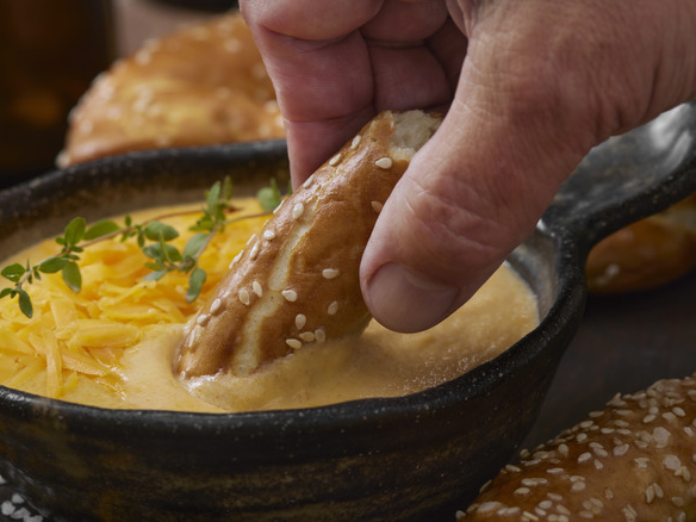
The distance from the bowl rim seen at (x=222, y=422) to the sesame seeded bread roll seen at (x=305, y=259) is 47 mm.
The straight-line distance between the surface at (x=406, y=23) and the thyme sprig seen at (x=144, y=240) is 82 mm.
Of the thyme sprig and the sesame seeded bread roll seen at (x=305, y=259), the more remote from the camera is the thyme sprig.
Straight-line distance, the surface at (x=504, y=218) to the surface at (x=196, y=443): 71 mm.
